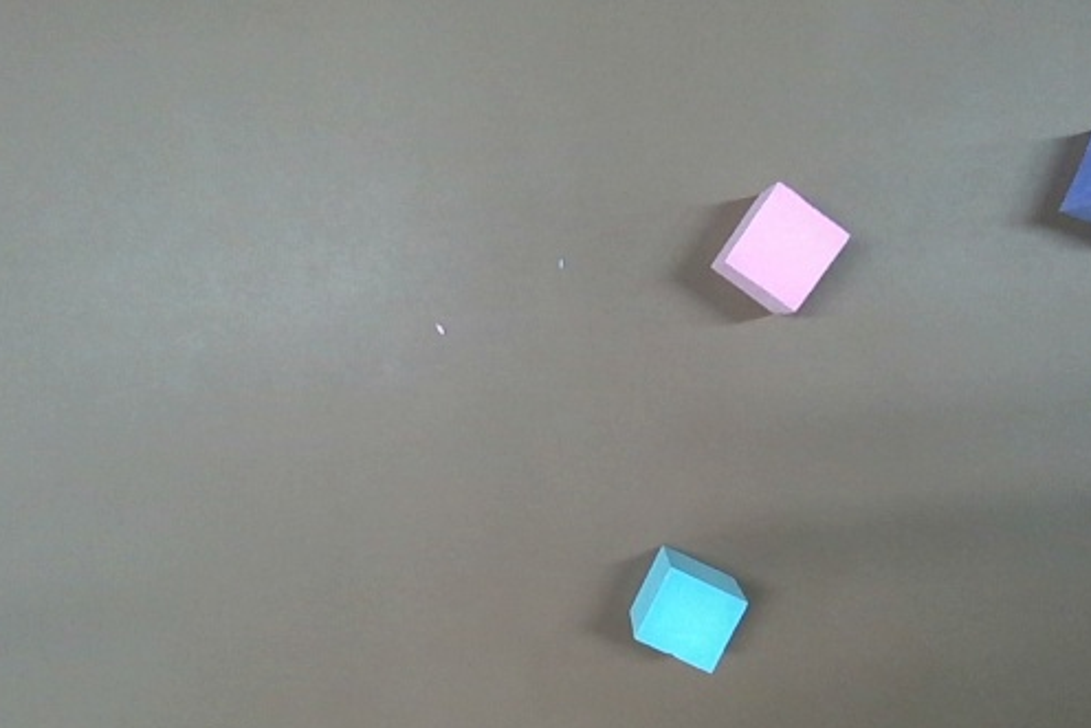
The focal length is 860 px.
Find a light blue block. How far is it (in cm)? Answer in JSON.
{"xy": [691, 608], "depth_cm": 59.8}
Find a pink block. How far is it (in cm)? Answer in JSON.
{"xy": [779, 247], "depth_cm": 55.4}
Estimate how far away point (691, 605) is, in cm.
59.8
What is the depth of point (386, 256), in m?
0.617
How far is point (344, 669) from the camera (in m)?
0.669
